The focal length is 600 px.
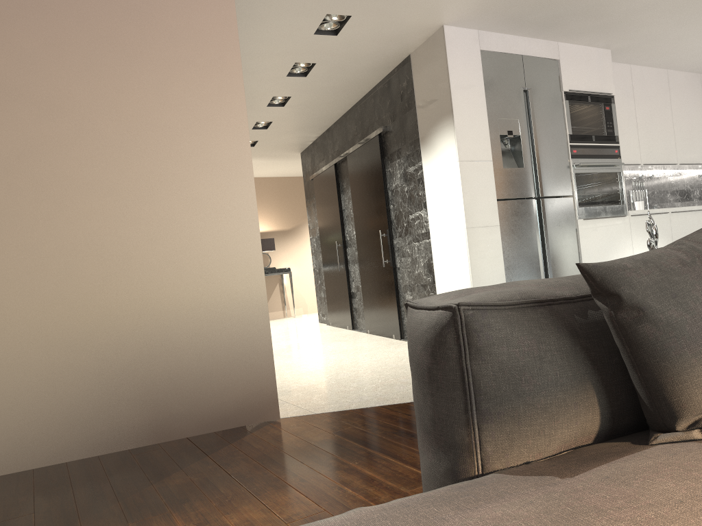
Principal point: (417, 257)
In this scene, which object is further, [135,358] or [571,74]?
[571,74]

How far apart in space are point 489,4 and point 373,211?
8.26 feet

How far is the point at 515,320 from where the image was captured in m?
1.10

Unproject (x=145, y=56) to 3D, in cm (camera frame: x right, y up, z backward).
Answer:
(-137, 101, -304)

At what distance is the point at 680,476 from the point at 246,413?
8.81ft

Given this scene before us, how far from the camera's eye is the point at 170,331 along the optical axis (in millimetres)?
3024

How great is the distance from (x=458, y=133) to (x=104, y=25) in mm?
2445

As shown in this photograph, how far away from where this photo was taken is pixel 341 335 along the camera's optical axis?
6787mm

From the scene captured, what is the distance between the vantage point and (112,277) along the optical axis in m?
2.93

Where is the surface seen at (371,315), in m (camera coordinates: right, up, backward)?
(-0.49, -0.63, -6.53)

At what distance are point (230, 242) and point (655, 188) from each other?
203 inches

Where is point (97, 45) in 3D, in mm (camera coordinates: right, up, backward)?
(-1565, 1037, -2954)

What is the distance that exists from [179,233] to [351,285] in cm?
422

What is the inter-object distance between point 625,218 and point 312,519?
4449 millimetres

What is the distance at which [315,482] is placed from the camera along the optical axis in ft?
7.18

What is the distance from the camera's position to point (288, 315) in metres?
10.7

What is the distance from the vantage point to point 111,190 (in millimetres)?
2948

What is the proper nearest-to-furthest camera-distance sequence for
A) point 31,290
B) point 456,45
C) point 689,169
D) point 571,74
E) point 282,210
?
1. point 31,290
2. point 456,45
3. point 571,74
4. point 689,169
5. point 282,210

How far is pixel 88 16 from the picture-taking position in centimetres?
295

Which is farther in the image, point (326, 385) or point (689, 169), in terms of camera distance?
point (689, 169)

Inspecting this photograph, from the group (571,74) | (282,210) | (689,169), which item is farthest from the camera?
(282,210)

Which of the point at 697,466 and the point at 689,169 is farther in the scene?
the point at 689,169

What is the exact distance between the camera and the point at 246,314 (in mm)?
3173
